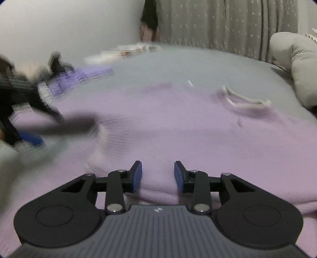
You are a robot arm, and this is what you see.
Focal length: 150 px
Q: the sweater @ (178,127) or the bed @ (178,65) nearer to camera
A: The sweater is the nearer one.
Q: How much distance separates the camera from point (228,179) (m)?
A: 0.082 metres or so.
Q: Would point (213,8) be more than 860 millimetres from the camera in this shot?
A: yep
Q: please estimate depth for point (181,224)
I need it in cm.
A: It's about 4.7 centimetres away.
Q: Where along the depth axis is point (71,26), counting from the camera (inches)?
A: About 45.9 inches from the camera.
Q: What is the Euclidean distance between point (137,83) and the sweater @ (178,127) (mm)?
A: I'd say 281 millimetres.
